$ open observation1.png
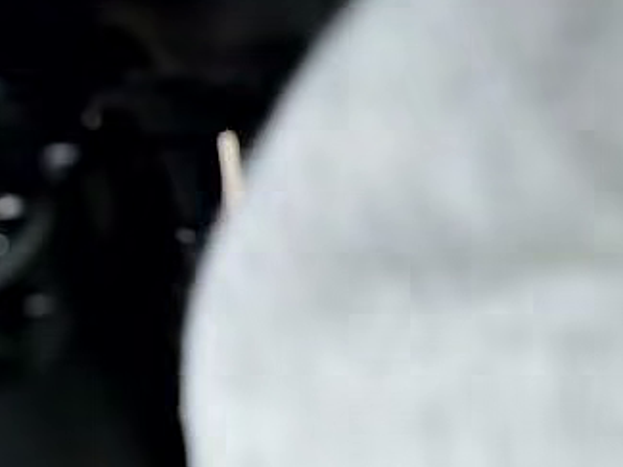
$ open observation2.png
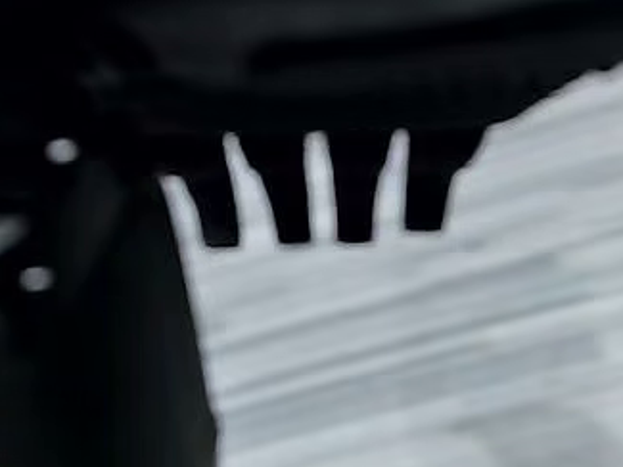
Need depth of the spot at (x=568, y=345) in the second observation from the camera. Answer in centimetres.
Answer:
62.5 cm.
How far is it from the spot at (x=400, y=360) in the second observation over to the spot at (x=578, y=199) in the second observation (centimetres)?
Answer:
29.5 cm.
